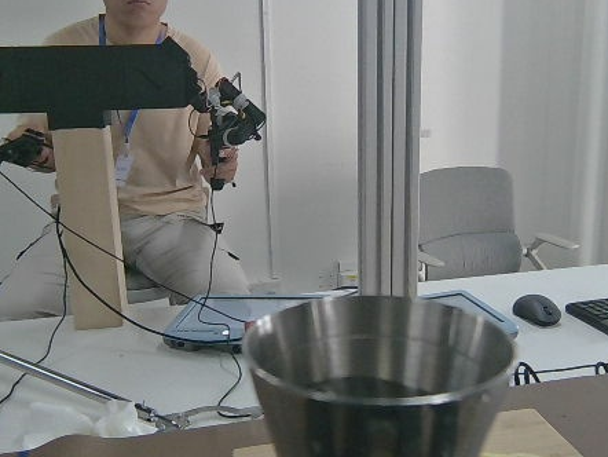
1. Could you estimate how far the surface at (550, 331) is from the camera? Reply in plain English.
I'd estimate 1.20 m.
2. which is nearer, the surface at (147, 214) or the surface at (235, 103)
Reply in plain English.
Should be the surface at (235, 103).
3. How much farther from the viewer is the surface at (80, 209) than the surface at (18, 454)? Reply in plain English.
I'd say 0.57 m.
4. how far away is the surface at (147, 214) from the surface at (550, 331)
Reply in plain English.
Close to 1.05 m.
